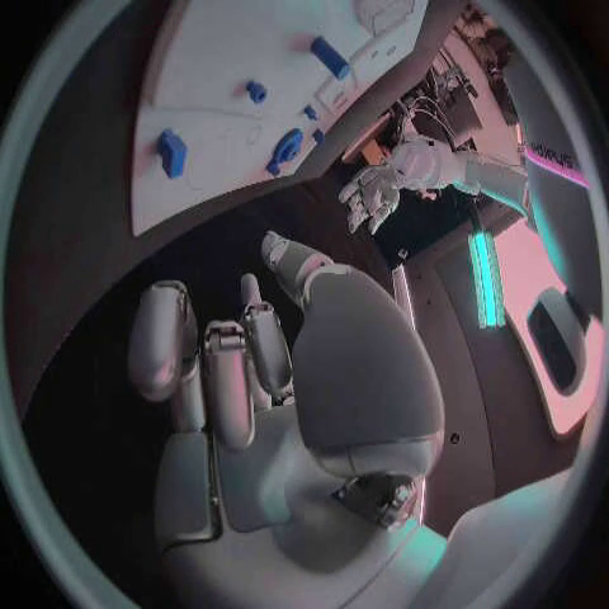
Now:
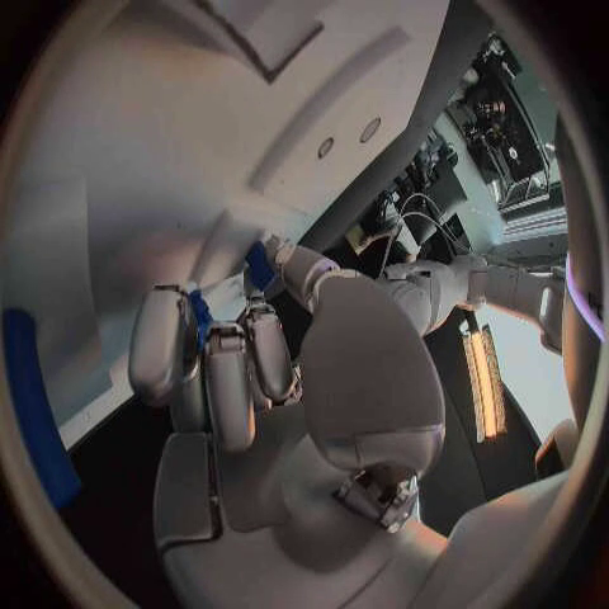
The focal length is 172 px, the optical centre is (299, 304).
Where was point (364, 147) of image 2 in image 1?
[388, 59]
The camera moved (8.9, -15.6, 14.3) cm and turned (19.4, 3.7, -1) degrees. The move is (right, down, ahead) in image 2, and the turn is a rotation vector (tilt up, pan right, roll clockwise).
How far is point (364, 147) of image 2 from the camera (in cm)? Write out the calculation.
Match in image 1: (388, 59)
Lens distortion: too large to triangulate
Depth by eye ≈ 12.6 cm
